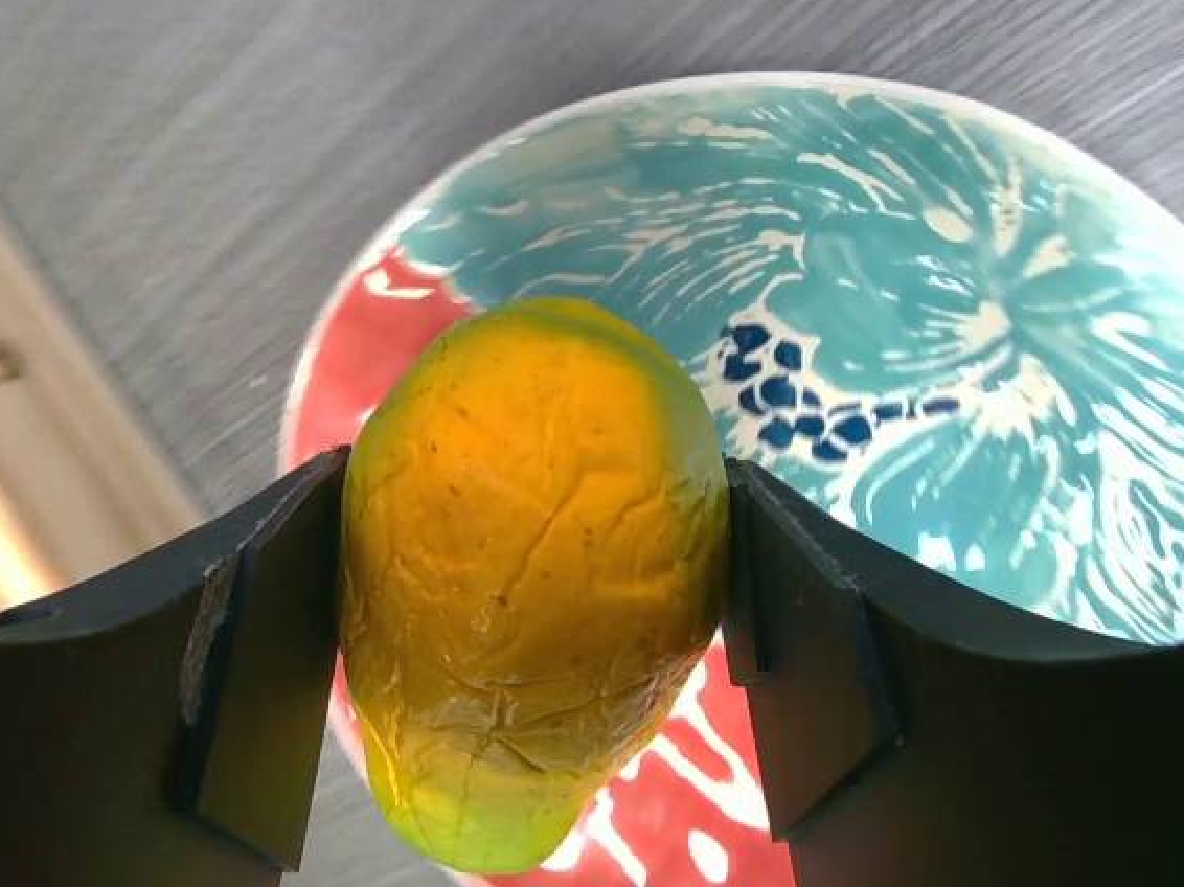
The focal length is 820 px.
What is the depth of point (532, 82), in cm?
18.1
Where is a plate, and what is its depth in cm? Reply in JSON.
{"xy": [927, 314], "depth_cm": 15.3}
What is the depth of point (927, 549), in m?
0.17
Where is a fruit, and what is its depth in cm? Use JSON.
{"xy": [534, 517], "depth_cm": 10.7}
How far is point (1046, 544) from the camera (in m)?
0.16
